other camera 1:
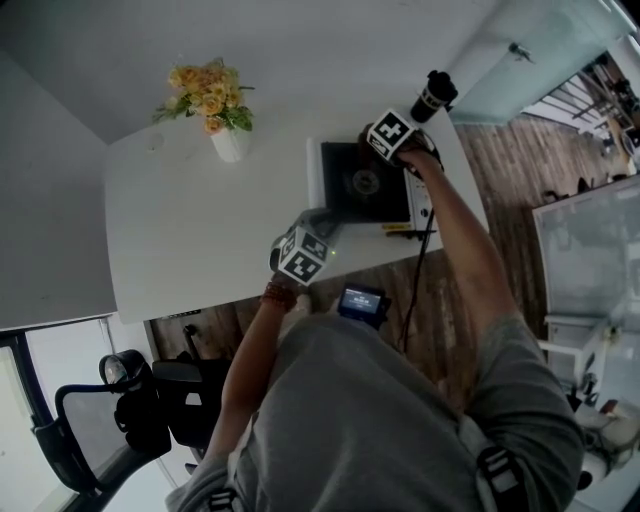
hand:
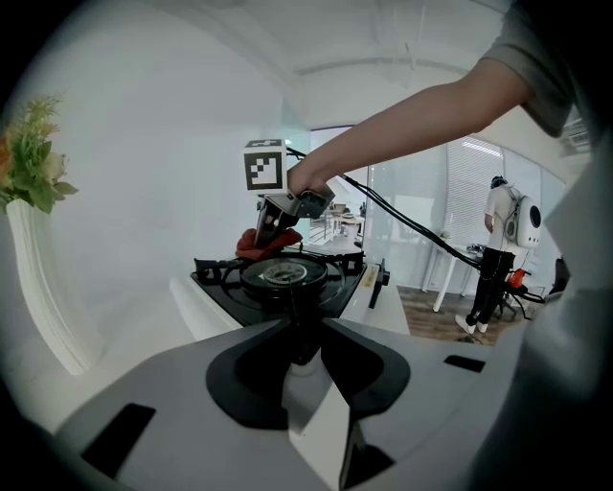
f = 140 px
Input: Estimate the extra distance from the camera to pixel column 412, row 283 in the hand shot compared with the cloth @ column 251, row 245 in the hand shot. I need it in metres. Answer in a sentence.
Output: The gap is 1.93 m.
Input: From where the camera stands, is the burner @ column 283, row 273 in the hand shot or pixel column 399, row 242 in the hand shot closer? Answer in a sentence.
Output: It looks like the burner @ column 283, row 273 in the hand shot is nearer.
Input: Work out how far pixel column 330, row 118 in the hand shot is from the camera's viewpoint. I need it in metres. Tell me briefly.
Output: 1.77 m from the camera.
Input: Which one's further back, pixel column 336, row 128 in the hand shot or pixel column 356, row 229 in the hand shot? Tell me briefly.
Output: Farther: pixel column 356, row 229 in the hand shot
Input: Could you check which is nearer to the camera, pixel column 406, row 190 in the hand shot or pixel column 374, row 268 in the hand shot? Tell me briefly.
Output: Looks like pixel column 374, row 268 in the hand shot.
